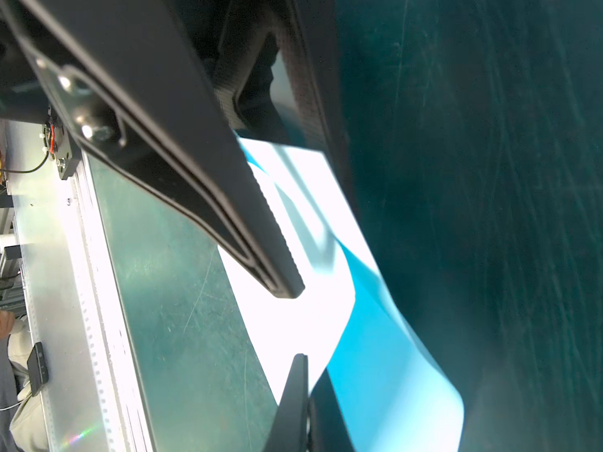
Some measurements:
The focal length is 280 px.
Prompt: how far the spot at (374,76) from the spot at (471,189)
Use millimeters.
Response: roughly 60 mm

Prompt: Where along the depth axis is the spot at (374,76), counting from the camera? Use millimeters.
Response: roughly 120 mm

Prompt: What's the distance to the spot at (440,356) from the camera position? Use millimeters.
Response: roughly 114 mm

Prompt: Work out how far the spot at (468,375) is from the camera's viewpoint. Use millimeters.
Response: roughly 108 mm

